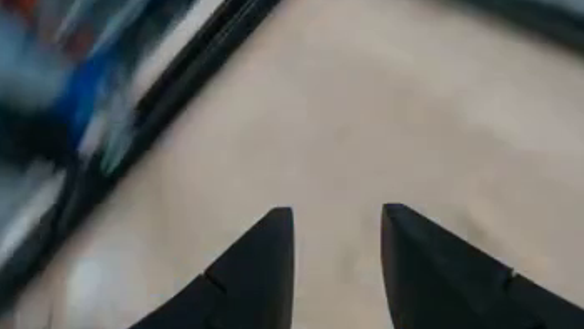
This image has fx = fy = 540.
Next, the distance between the point at (189, 87) and the point at (279, 44). (in mm) Digits only. Answer: 129
I'd like the distance from the camera to the point at (249, 248). (in mm) Digits only. Answer: 84
Which is nearest the camera out of the point at (504, 294) and the point at (551, 201)? Answer: point at (504, 294)
Depth estimate for the point at (189, 87), please. (in mm) Digits only. Answer: 624
How far is the point at (251, 39) away from the point at (224, 221) in mm? Digits only. Answer: 239
I'd like the distance from the camera to the point at (279, 44). (in mm) Digits only. Answer: 561
Compute the depth of the point at (224, 221) in camera coordinates. (in mm) Digits only. Answer: 464
What's the 3D distance the point at (551, 201) to the point at (249, 248) in mm? Digits only. Answer: 252
